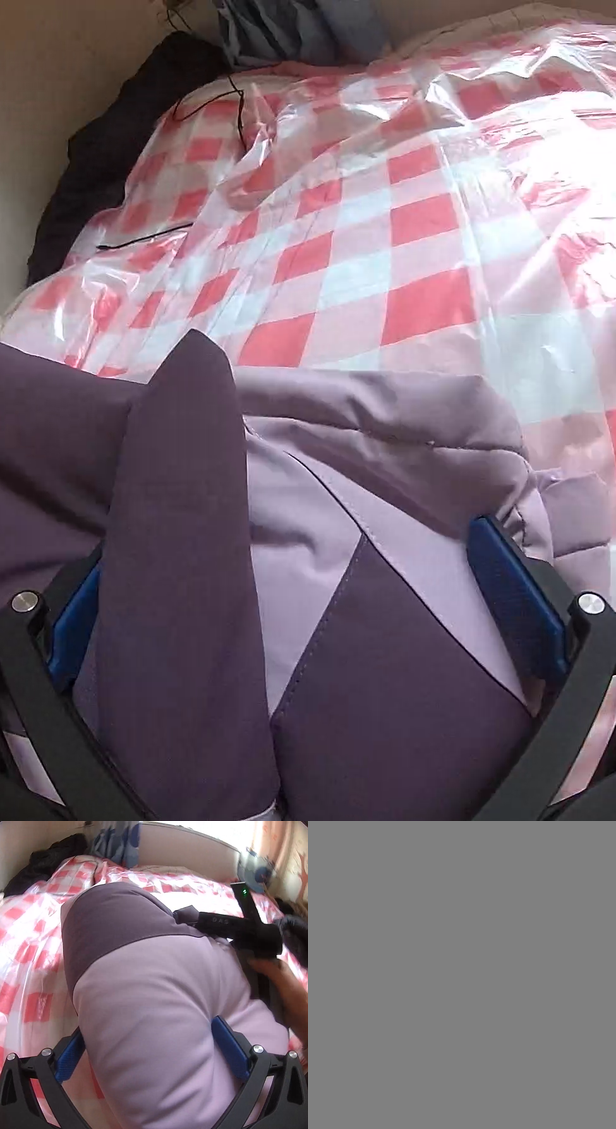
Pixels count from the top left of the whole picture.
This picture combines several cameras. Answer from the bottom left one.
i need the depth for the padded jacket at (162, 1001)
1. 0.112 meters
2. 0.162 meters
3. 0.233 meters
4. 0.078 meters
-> 4.
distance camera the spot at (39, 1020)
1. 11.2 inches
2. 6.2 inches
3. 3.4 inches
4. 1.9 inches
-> 2.
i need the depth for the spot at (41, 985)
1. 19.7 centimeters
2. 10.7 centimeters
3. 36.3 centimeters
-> 1.
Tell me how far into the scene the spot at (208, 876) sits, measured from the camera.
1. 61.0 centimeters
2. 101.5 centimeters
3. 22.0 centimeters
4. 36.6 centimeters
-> 2.
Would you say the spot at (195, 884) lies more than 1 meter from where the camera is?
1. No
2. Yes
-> 1.
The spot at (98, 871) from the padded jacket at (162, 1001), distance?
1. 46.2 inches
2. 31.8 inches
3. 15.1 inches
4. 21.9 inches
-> 2.
